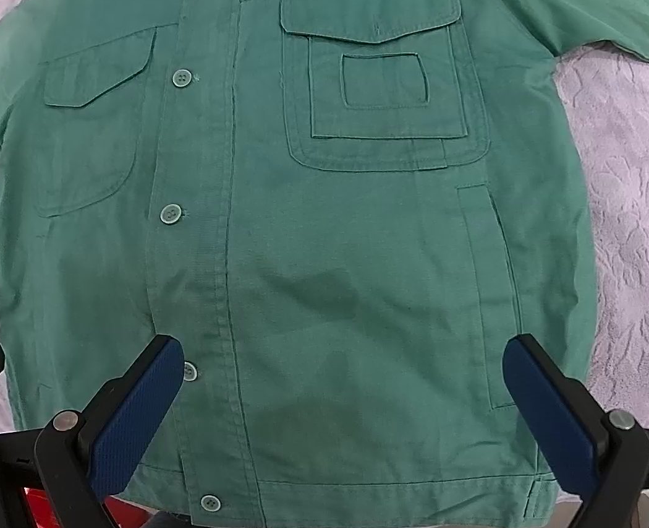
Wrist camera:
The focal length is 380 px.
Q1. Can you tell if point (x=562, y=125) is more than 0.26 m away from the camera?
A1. Nope

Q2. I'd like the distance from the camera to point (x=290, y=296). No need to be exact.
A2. About 22 cm

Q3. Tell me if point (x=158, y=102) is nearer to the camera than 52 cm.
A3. Yep

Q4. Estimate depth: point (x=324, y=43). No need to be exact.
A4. About 22 cm

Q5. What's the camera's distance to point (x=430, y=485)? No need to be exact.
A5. About 19 cm

